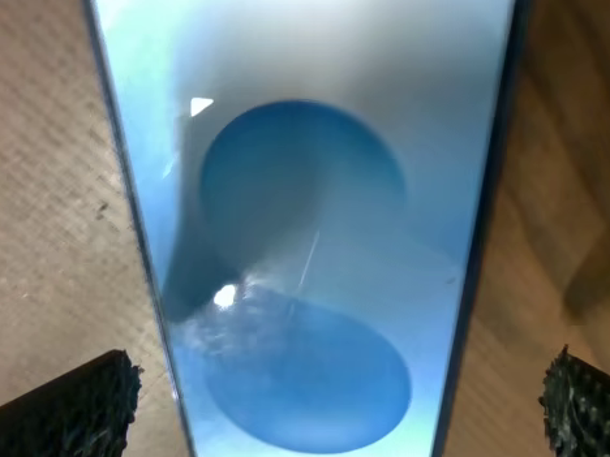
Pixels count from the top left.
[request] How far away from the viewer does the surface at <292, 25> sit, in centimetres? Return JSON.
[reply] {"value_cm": 7.3}
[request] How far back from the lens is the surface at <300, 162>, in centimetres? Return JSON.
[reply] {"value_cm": 8.5}
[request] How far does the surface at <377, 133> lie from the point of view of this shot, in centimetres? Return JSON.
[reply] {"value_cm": 8.1}
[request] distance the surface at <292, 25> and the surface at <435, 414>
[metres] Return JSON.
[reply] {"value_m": 0.104}
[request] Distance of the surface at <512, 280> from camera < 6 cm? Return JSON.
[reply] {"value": false}
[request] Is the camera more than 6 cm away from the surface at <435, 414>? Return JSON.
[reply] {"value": true}
